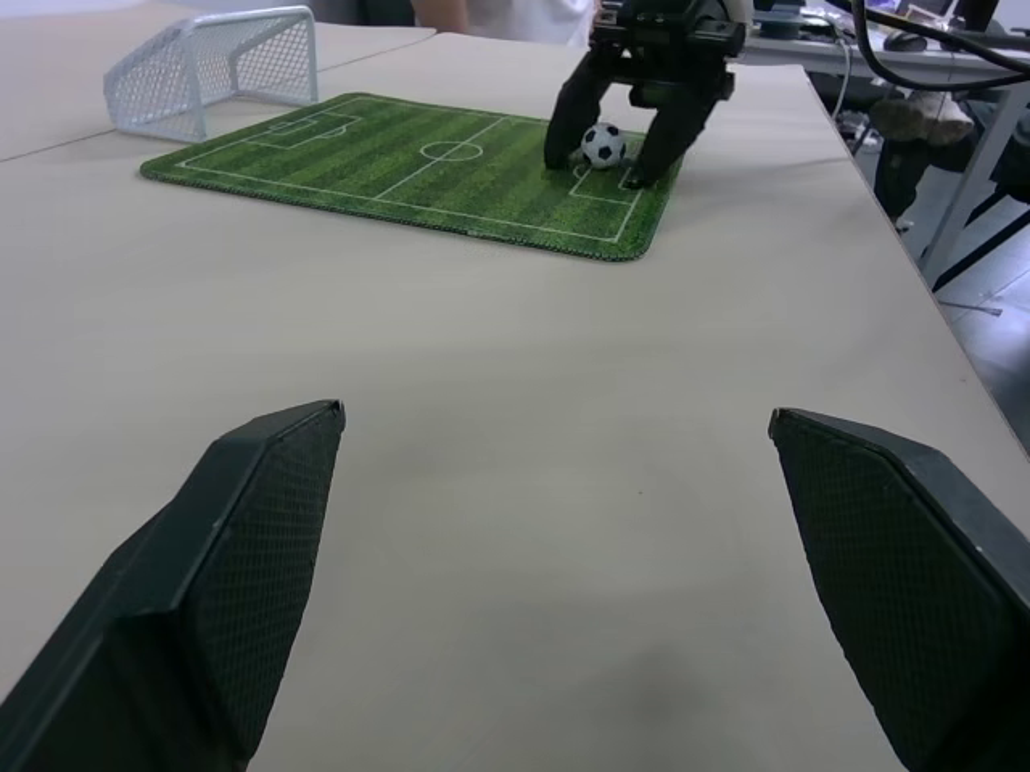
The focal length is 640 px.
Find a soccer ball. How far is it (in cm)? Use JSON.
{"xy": [602, 145], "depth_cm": 31.5}
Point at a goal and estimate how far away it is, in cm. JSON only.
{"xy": [255, 55], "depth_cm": 37.2}
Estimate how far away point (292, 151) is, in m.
0.314
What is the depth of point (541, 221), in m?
0.258
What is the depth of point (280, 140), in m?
0.328
